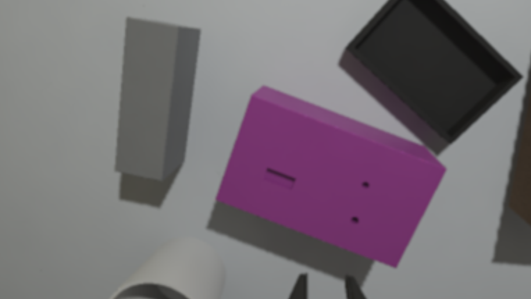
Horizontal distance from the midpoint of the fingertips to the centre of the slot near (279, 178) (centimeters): 3.3
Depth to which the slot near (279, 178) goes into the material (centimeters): 0.5
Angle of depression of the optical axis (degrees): 73
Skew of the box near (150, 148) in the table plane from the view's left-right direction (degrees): 80
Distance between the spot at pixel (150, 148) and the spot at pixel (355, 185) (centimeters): 15.5
